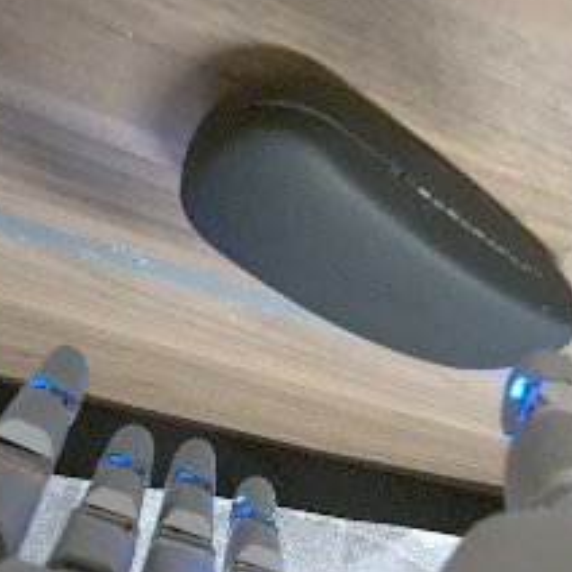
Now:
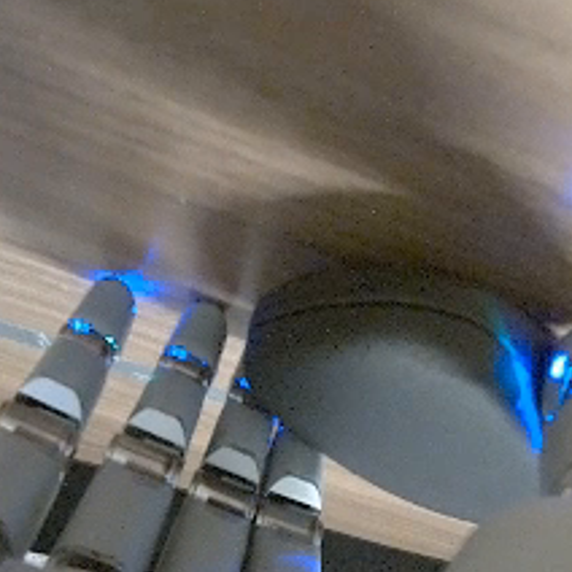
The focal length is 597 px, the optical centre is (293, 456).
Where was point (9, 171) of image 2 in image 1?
out of view
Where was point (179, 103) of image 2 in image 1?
out of view
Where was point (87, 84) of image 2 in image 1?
out of view
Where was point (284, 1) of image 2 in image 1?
out of view
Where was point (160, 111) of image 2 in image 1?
out of view
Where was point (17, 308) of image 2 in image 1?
out of view
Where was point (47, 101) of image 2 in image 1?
out of view
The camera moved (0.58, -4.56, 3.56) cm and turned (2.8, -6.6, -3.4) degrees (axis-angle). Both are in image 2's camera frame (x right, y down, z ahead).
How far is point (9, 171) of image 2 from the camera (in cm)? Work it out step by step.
Match in image 1: out of view, so can't triangulate
Depth by eye ≈ 13.7 cm
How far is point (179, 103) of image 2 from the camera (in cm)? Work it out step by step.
Match in image 1: out of view, so can't triangulate
Depth by eye ≈ 10.7 cm
